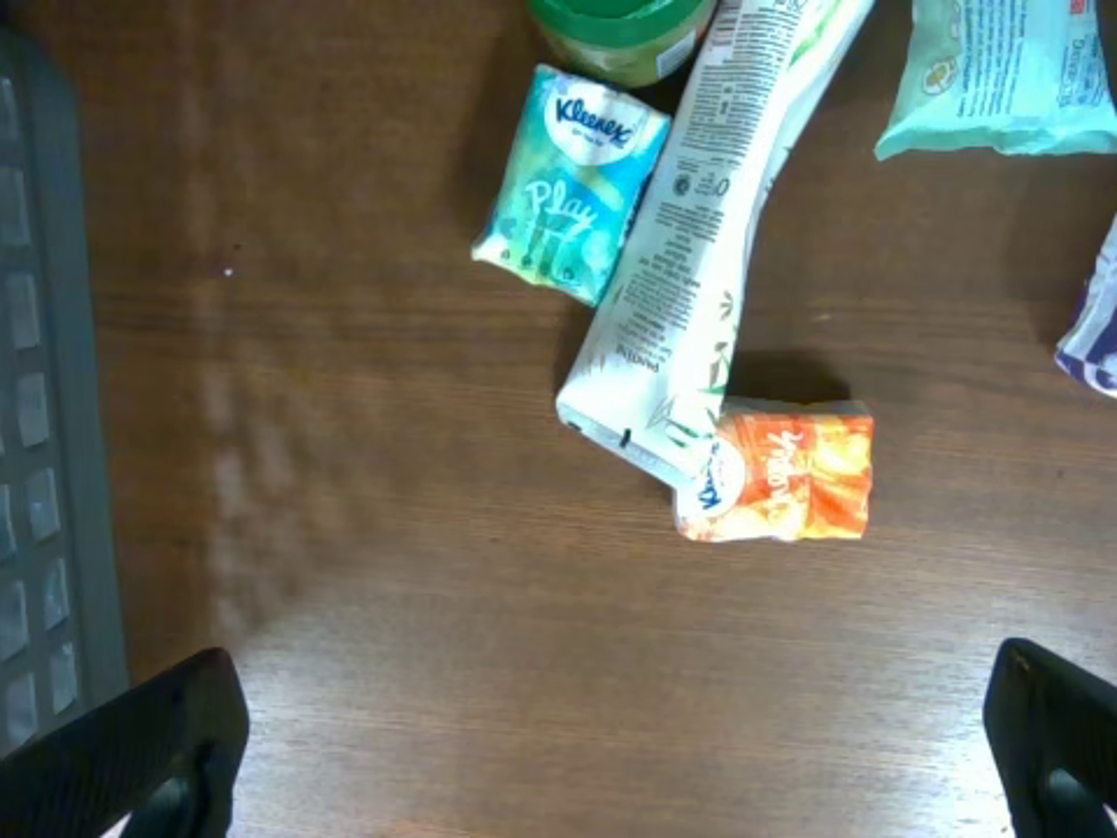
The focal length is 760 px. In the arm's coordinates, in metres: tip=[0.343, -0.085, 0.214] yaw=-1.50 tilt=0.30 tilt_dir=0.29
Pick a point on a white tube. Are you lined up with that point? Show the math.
White tube: pixel (648, 380)
Where the gripper would land: (654, 431)
Gap right in the image ≈ -0.003 m
Gap up in the image ≈ 0.018 m
Image right, in the arm's axes = (cos(yaw), sin(yaw)) = (cos(-1.50), sin(-1.50)) = (0.071, -0.997)
Image up, in the arm's axes = (-sin(yaw), cos(yaw)) = (0.997, 0.071)
Move = gap right × image right + gap up × image up = -0.003 × (0.071, -0.997) + 0.018 × (0.997, 0.071) = (0.018, 0.004) m
New position = tip + move = (0.343, -0.085) + (0.018, 0.004) = (0.361, -0.081) m
Distance to move = √(0.018² + 0.004²) = 0.018 m
Lined up (within 0.02 m)? 0.018 < 0.02, so yes
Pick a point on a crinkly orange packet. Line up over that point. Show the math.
Crinkly orange packet: pixel (783, 489)
Where the gripper would land: (654, 431)
Gap right in the image ≈ 0.050 m
Gap up in the image ≈ -0.025 m
Image right, in the arm's axes = (cos(yaw), sin(yaw)) = (cos(-1.50), sin(-1.50)) = (0.071, -0.997)
Image up, in the arm's axes = (-sin(yaw), cos(yaw)) = (0.997, 0.071)
Move = gap right × image right + gap up × image up = 0.050 × (0.071, -0.997) + (-0.025) × (0.997, 0.071) = (-0.021, -0.052) m
New position = tip + move = (0.343, -0.085) + (-0.021, -0.052) = (0.322, -0.137) m
Distance to move = √((-0.021)² + (-0.052)²) = 0.056 m
Lined up already (within 0.02 m)? 0.056 ≥ 0.02, so no
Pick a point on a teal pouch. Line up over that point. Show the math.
Teal pouch: pixel (1004, 89)
Where the gripper would land: (654, 431)
Gap right in the image ≈ 0.113 m
Gap up in the image ≈ 0.116 m
Image right, in the arm's axes = (cos(yaw), sin(yaw)) = (cos(-1.50), sin(-1.50)) = (0.071, -0.997)
Image up, in the arm's axes = (-sin(yaw), cos(yaw)) = (0.997, 0.071)
Move = gap right × image right + gap up × image up = 0.113 × (0.071, -0.997) + 0.116 × (0.997, 0.071) = (0.124, -0.104) m
New position = tip + move = (0.343, -0.085) + (0.124, -0.104) = (0.467, -0.189) m
Distance to move = √(0.124² + (-0.104)²) = 0.162 m
Lined up already (within 0.02 m)? 0.162 ≥ 0.02, so no
